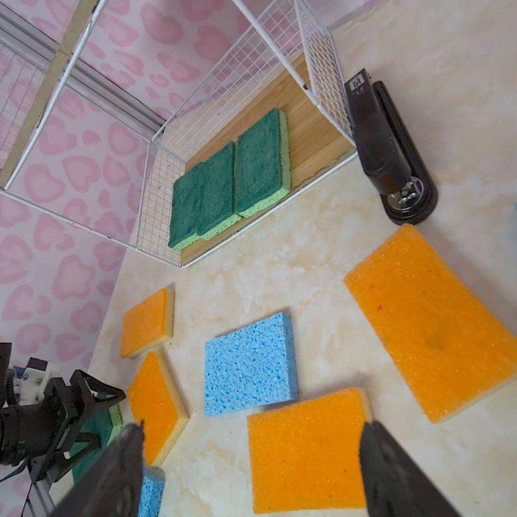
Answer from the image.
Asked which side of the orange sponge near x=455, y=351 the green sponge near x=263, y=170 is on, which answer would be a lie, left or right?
Right
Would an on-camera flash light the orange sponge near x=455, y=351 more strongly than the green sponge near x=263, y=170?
Yes
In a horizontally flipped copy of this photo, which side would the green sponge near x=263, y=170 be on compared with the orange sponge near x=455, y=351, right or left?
Right
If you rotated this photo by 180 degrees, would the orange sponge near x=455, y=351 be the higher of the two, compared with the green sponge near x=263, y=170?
Yes
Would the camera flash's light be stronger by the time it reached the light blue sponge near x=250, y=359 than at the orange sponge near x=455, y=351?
No
